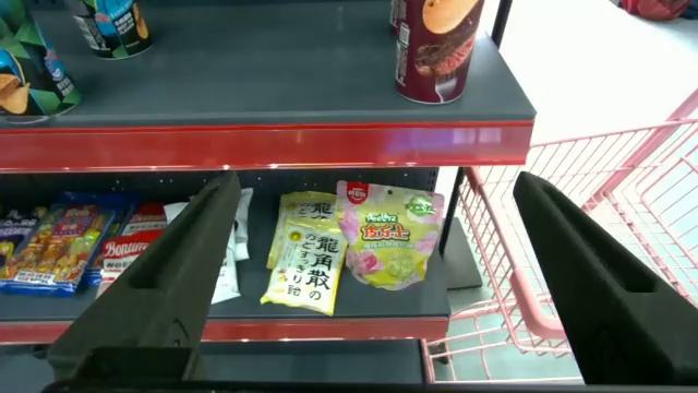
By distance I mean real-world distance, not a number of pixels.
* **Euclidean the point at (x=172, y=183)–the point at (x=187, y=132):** 51.9 cm
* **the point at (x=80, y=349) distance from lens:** 6.1 cm
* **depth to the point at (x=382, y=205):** 56.7 cm
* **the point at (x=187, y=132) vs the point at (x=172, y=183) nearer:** The point at (x=187, y=132)
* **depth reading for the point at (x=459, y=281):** 117.1 cm
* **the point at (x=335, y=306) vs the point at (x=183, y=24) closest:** The point at (x=183, y=24)
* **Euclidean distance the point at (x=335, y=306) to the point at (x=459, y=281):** 66.4 cm
